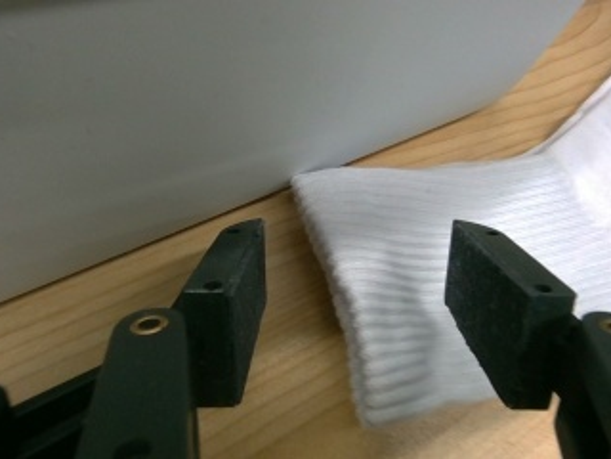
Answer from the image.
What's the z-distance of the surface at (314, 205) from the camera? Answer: Depth: 0.173 m.
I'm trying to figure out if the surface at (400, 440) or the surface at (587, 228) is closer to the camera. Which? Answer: The surface at (400, 440) is closest.
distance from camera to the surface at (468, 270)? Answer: Maybe 0.094 m.
